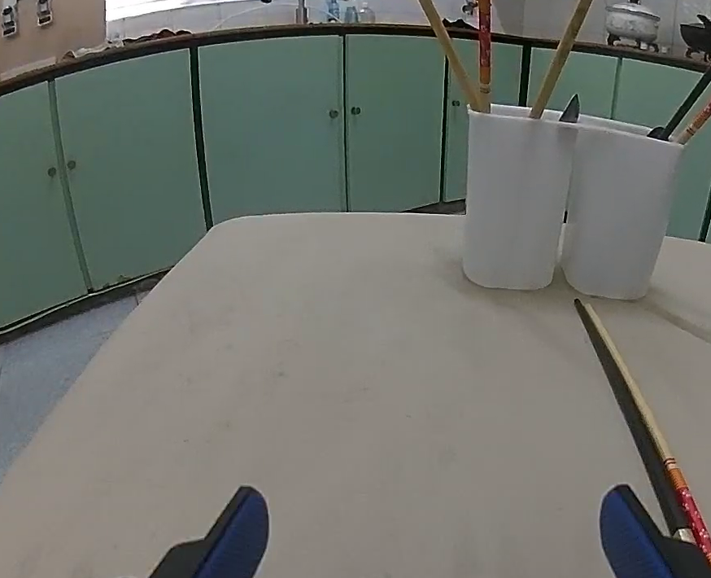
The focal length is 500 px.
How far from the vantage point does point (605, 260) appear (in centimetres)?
31.6

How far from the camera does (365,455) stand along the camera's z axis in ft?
0.67

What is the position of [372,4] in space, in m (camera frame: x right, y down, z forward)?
(0.025, -1.339, 2.083)

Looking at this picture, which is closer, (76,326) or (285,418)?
(285,418)

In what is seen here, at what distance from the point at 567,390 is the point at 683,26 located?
76.79 inches

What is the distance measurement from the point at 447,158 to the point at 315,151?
59.6 centimetres

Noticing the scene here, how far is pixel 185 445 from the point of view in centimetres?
21.5

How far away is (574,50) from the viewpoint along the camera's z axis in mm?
1715

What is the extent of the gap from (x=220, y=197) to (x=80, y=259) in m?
0.49

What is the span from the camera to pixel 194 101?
4.614 ft

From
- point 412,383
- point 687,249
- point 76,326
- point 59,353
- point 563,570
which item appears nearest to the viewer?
point 563,570

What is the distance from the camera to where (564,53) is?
24.1 cm

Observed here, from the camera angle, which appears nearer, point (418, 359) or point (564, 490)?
point (564, 490)

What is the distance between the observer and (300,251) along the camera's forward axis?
1.344ft

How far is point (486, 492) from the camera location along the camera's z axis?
7.12 inches

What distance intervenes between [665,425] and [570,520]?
0.278 ft

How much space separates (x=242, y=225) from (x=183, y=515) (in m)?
0.34

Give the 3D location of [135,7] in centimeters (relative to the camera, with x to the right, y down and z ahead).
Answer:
(-89.8, -112.5, 161.4)

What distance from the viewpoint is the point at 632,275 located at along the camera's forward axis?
1.033ft

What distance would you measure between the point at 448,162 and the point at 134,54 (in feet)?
4.14

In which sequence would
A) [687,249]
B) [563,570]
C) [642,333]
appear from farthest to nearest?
[687,249] → [642,333] → [563,570]

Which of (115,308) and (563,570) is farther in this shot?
(115,308)

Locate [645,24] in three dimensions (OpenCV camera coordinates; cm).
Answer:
(110.7, -114.9, 159.8)
